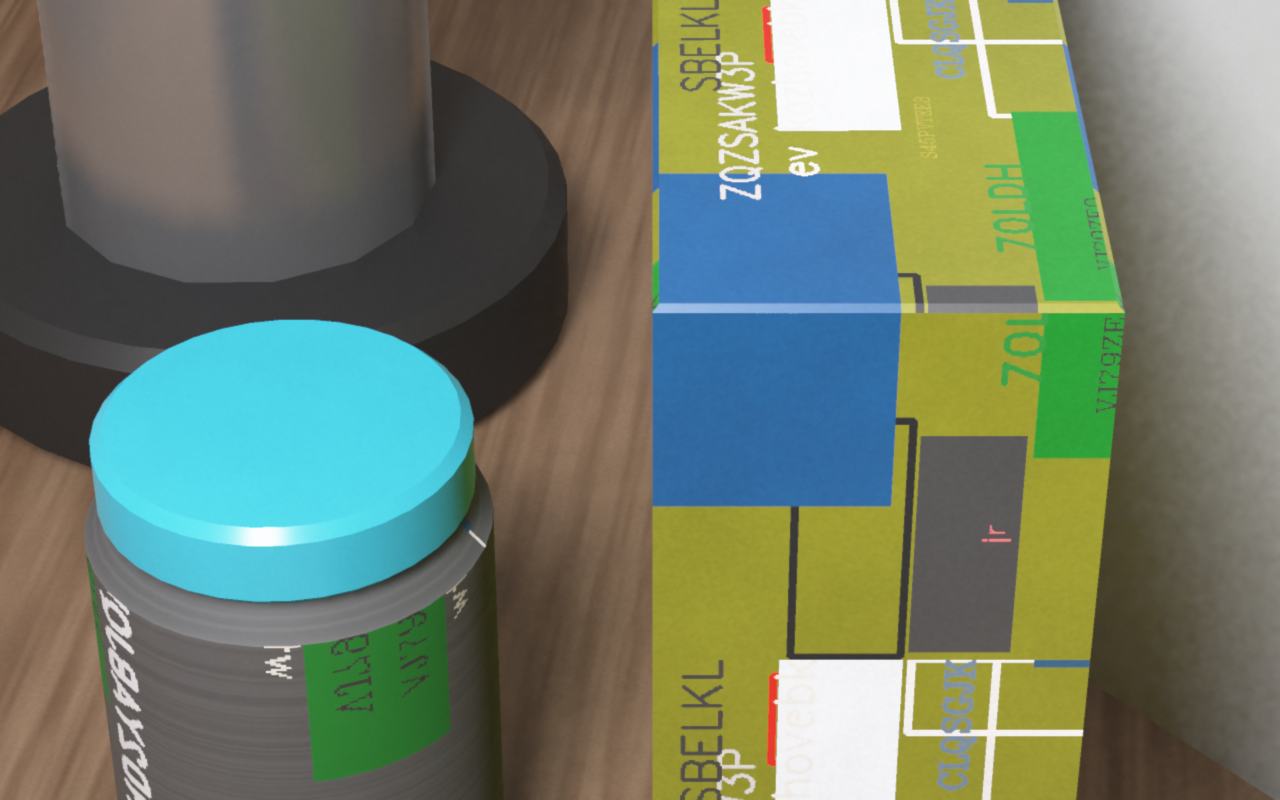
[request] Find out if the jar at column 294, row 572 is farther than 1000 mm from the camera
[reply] No
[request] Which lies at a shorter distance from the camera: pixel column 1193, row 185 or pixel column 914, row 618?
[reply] pixel column 914, row 618
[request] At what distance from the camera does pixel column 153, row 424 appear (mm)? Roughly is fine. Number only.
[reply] 523
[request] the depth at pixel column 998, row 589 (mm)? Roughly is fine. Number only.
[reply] 398
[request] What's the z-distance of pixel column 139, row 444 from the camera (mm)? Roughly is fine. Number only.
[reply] 519
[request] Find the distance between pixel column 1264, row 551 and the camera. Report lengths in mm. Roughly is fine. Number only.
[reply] 584
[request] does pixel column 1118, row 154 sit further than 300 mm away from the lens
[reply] Yes
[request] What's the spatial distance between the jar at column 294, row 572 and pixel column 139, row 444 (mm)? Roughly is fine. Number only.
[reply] 36
